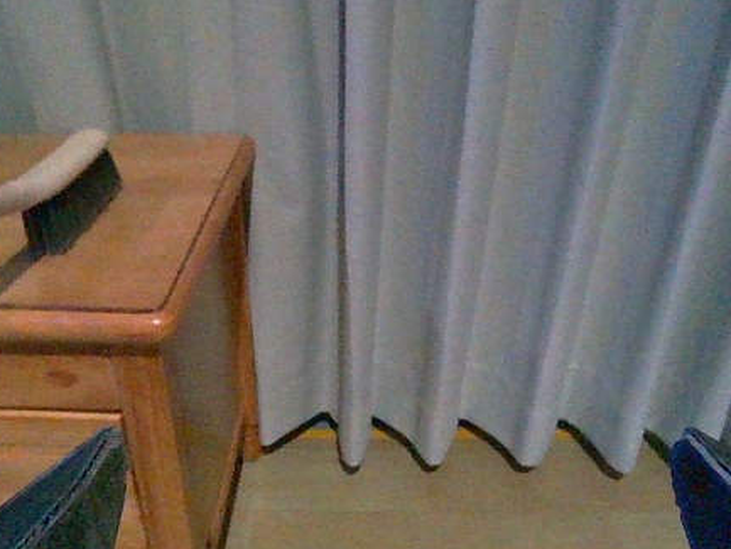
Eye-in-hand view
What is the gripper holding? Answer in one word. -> Nothing
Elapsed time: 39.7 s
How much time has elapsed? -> The elapsed time is 39.7 seconds.
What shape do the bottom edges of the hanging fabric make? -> The bottom edges make a wavy, scalloped line.
What is the depth value of the curtain located at (559, 146)? Measure in centimetres. -> 80.2 centimetres.
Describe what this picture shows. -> A brush with a pale handle and dark bristles lies on a wooden cabinet beside a long, pale bluish-grey curtain, with gripper fingers visible at the lower corners.
How far does the point at (476, 235) lie from the point of view of this shot? Measure in centimetres. -> 80.4 centimetres.
